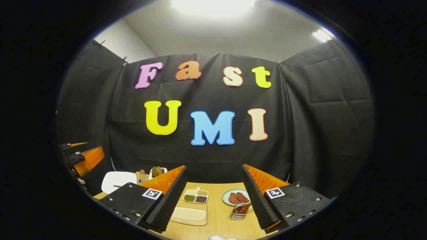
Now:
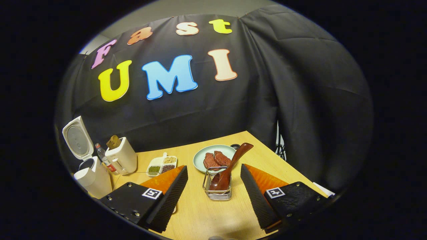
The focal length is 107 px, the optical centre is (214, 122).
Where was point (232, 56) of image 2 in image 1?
[267, 116]
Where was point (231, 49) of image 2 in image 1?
[267, 109]
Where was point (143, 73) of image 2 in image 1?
[191, 120]
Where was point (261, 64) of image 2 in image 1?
[288, 125]
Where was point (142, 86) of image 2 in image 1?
[188, 130]
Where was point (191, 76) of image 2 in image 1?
[231, 133]
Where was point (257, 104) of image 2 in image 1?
[277, 160]
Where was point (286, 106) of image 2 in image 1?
[298, 164]
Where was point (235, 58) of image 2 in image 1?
[268, 118]
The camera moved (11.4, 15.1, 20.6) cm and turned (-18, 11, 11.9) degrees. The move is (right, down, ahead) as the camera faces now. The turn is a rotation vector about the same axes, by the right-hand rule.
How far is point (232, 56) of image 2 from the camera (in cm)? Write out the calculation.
In image 1: (267, 116)
Lens distortion: too large to triangulate
Depth ≈ 64.4 cm
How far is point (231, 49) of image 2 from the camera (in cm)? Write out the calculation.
In image 1: (267, 109)
Lens distortion: too large to triangulate
Depth ≈ 63.0 cm
